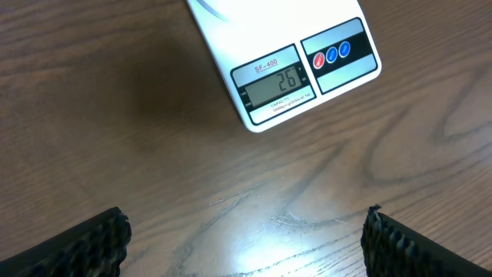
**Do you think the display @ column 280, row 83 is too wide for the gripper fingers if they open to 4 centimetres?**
no

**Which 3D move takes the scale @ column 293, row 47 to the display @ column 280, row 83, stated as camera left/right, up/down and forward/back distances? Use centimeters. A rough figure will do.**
1 centimetre left, then 3 centimetres down, then 0 centimetres back

